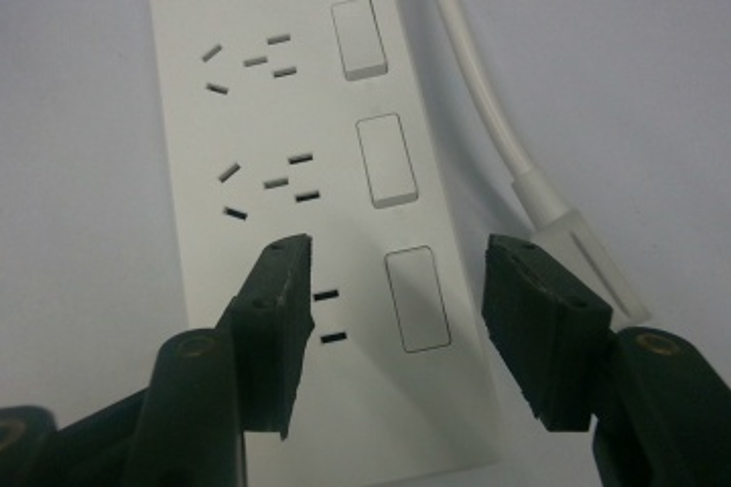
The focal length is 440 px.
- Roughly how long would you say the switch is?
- 2.9 cm
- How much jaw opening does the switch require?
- 1.4 cm
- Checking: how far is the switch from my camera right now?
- 12.9 cm
